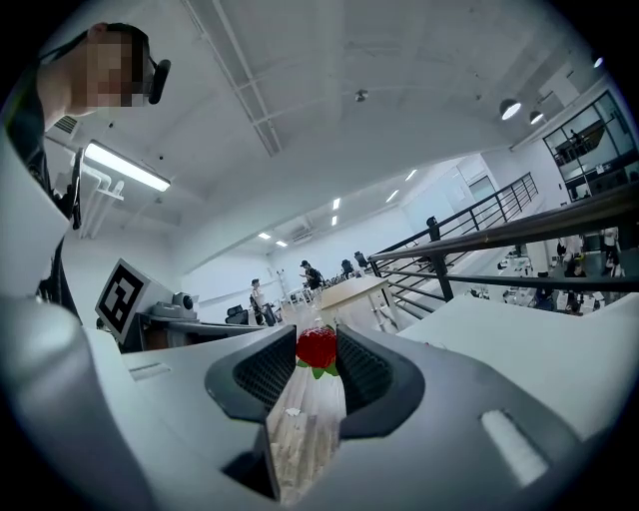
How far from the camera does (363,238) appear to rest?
6007 millimetres

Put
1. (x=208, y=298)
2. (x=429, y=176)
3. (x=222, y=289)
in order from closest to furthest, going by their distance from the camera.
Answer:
(x=208, y=298)
(x=222, y=289)
(x=429, y=176)

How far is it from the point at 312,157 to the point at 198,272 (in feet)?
12.265

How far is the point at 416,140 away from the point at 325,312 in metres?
3.820

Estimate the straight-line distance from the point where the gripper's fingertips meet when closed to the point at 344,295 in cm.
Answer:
174.7

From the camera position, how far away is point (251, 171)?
8.453 feet

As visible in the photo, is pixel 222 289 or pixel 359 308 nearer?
pixel 359 308

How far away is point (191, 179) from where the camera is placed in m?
2.106

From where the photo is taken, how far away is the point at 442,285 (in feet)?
2.779

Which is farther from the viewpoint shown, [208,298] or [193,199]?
[208,298]

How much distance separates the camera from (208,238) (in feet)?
8.665

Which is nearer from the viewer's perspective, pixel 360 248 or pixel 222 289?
pixel 222 289

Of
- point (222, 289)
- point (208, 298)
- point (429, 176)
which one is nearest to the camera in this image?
point (208, 298)

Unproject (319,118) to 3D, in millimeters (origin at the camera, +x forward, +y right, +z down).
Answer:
(2276, 40, -2575)

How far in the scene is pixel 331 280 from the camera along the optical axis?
6.012 meters

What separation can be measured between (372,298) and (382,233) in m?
3.879

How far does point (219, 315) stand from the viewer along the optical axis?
331.7 cm

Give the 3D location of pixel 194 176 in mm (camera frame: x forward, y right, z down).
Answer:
(2093, -2244, -1419)

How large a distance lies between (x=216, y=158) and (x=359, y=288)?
310.1cm

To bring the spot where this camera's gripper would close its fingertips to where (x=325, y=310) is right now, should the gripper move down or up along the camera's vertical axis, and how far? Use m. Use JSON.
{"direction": "down", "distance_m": 0.582}

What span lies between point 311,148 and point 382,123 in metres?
1.677

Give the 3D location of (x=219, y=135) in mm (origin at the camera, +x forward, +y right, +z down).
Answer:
(1695, -1509, -1823)

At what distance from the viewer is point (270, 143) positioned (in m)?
2.306

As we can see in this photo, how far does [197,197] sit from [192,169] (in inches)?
23.39

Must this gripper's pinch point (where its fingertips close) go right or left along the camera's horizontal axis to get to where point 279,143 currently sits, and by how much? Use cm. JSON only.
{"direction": "left", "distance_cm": 70.1}

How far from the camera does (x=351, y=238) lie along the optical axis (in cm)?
597.6

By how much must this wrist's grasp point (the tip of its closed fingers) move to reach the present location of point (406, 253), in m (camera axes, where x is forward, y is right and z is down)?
(1.060, 0.760, -0.063)
